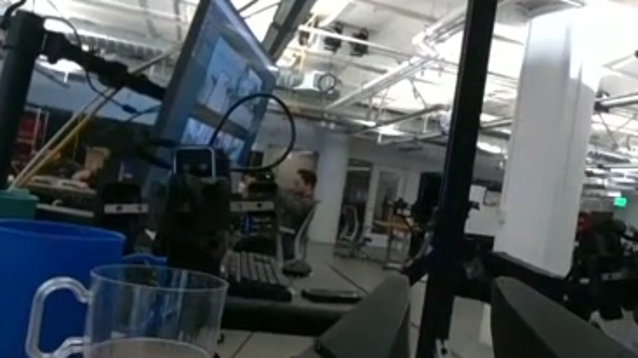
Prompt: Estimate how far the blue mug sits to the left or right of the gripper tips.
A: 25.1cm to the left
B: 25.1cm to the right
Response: A: 25.1cm to the left

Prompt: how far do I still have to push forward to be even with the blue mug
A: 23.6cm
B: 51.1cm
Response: A: 23.6cm

